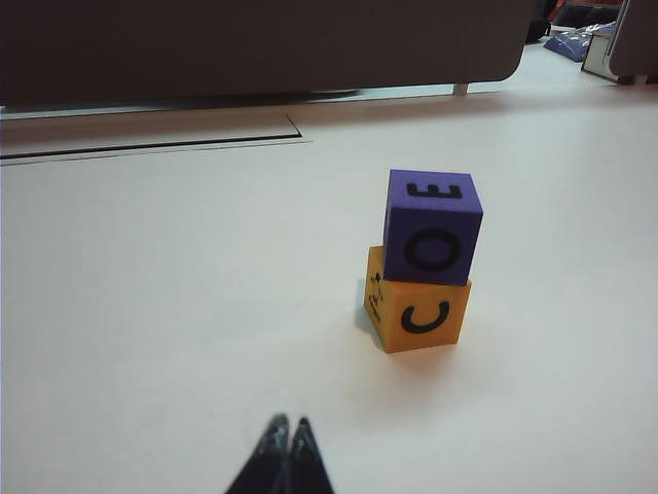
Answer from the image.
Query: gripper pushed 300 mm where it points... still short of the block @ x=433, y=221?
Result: no
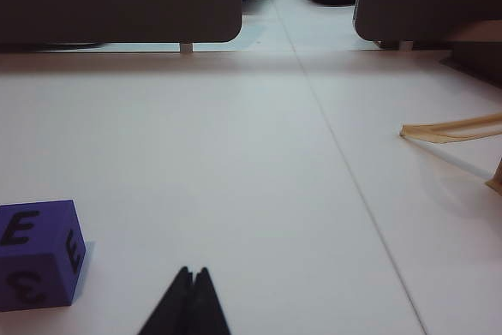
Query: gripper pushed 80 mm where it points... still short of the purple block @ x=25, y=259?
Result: yes
